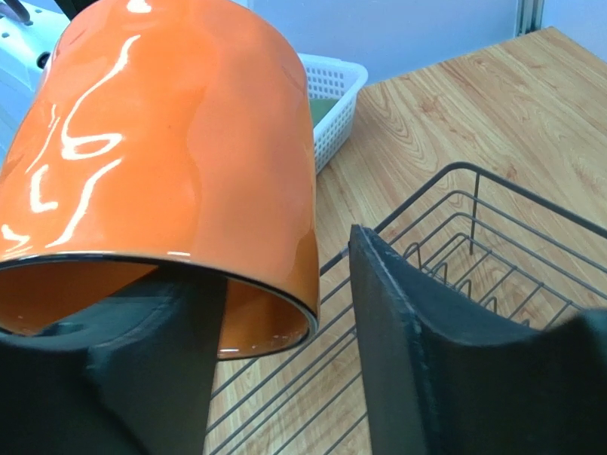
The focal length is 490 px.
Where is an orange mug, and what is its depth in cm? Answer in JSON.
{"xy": [156, 175], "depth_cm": 10.3}
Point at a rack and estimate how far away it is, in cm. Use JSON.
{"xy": [515, 252], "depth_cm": 54.8}
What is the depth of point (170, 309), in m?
0.085
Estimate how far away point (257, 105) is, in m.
0.124
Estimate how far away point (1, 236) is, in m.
0.099
